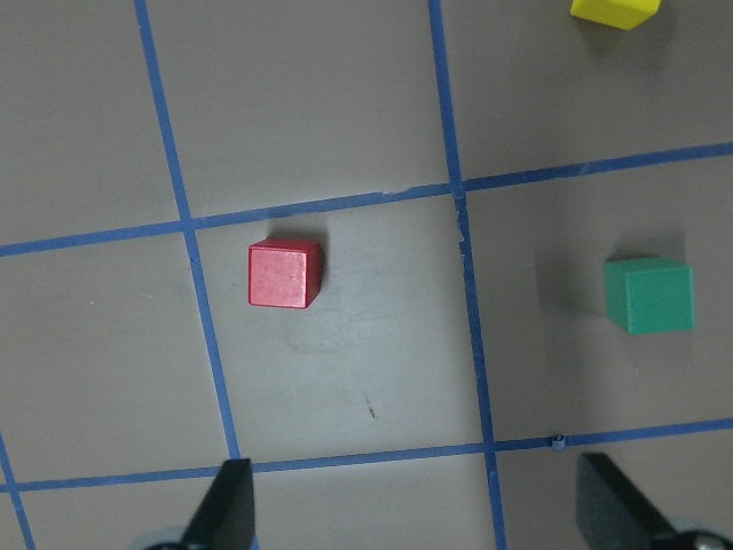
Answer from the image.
the red block offset left or right of the fingertips: 80 millimetres to the left
the green cube L-R distance from jaws: 197 millimetres to the right
approach-axis distance from the fingertips to the red block: 265 millimetres
wrist frame vert delta from the gripper's centerline to the green cube: 19 millimetres up
Own-frame vertical end effector shift toward the red block: up
the green cube approach depth from fingertips: 244 millimetres
